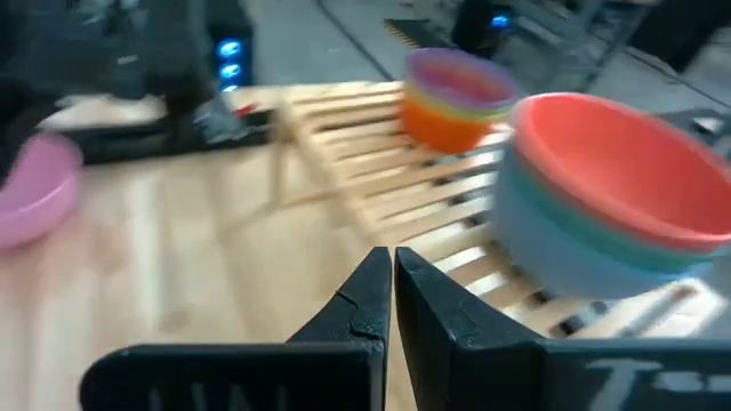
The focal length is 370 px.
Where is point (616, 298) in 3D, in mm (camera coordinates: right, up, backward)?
(163, -61, -237)

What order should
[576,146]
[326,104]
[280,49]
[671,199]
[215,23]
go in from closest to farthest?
[671,199] → [576,146] → [326,104] → [215,23] → [280,49]

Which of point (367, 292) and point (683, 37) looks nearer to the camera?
point (367, 292)

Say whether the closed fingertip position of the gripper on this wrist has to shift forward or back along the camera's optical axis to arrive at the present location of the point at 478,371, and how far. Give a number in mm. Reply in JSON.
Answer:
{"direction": "back", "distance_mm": 57}

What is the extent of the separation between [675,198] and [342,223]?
0.363 meters

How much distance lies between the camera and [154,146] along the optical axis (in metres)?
0.539

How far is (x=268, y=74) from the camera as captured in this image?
2630mm

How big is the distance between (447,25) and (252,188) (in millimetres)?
4282

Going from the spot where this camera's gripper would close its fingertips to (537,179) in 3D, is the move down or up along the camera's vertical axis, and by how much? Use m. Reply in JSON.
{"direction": "up", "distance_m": 0.033}

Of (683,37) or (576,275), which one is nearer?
(576,275)

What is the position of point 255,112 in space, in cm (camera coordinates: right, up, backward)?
(-18.4, 15.7, -64.0)

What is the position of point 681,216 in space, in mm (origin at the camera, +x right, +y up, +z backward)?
(227, -9, -262)

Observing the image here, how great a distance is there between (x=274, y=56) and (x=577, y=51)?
9.308 feet

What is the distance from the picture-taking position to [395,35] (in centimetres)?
365.9

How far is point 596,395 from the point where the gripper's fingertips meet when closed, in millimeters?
74

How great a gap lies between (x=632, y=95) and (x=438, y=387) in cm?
447.7

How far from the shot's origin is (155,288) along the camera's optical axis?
40.3 centimetres

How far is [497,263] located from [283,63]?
111.33 inches

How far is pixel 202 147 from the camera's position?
57.0cm

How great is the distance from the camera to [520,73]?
3.375 metres

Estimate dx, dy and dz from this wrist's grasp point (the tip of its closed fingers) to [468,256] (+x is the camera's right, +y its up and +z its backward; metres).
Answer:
(0.074, -0.023, -0.187)

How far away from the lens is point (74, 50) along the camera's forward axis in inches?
8.62

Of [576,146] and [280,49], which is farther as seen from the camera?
[280,49]

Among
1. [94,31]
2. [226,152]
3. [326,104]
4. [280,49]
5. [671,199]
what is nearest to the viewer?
[94,31]

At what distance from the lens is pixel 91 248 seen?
42.2 centimetres

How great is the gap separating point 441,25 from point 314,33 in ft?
5.289

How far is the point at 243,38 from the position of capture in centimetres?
181.3
